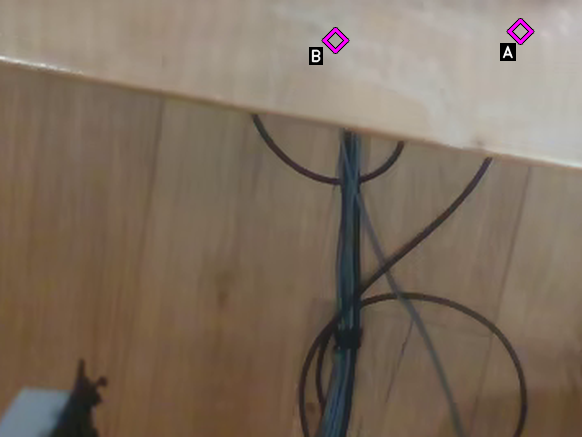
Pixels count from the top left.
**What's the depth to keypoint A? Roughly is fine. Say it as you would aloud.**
Twenty-four centimetres

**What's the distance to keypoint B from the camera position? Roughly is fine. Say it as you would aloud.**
Twenty-five centimetres

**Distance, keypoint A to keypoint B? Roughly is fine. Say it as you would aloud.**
Five centimetres

